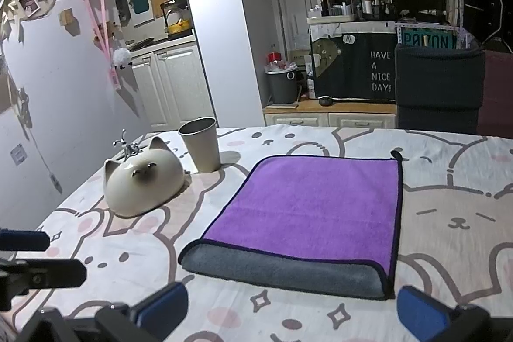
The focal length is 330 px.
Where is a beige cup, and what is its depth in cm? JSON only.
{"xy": [200, 137], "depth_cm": 63.3}
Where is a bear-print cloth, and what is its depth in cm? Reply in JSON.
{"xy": [503, 229], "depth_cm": 43.4}
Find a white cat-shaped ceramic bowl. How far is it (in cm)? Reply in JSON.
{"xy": [141, 182], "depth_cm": 58.0}
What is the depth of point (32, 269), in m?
0.149
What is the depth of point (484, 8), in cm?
141.3
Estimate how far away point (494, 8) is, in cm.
137.9
